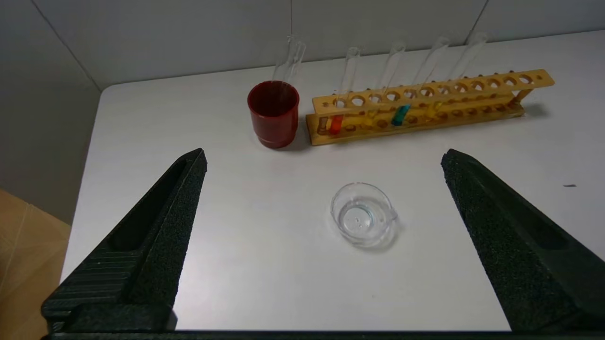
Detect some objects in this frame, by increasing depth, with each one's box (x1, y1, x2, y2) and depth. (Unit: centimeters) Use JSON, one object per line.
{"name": "clear glass beaker", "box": [331, 182, 397, 247], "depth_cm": 47.2}
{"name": "dark red cup", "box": [247, 81, 299, 149], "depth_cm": 52.2}
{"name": "wooden test tube rack", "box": [306, 69, 554, 145], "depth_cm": 52.3}
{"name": "glass test tube", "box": [329, 47, 361, 135], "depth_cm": 62.4}
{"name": "glass test tube", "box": [371, 41, 406, 102], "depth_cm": 62.9}
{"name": "glass test tube", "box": [392, 36, 450, 126], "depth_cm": 63.1}
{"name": "glass test tube", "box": [448, 32, 487, 80], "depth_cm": 64.6}

